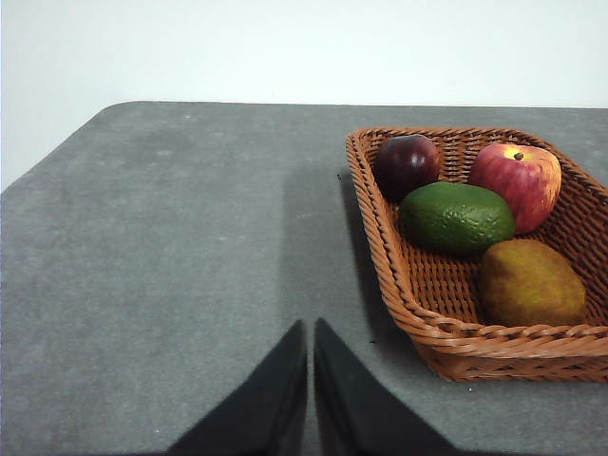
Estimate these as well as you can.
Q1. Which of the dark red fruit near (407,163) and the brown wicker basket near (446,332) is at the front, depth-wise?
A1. Of the dark red fruit near (407,163) and the brown wicker basket near (446,332), the one in front from the camera's view is the brown wicker basket.

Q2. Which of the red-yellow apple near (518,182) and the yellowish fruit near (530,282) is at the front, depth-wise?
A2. Of the red-yellow apple near (518,182) and the yellowish fruit near (530,282), the one in front from the camera's view is the yellowish fruit.

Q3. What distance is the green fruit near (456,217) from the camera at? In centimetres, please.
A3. The camera sees the green fruit near (456,217) at a depth of 31.6 cm.

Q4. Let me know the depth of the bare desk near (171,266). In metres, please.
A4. Along the camera's viewing axis, the bare desk near (171,266) is 0.335 m out.

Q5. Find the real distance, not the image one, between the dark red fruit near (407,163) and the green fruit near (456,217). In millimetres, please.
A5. A string stretched from the dark red fruit near (407,163) to the green fruit near (456,217) would measure 87 mm.

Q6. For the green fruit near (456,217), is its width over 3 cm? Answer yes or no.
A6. yes

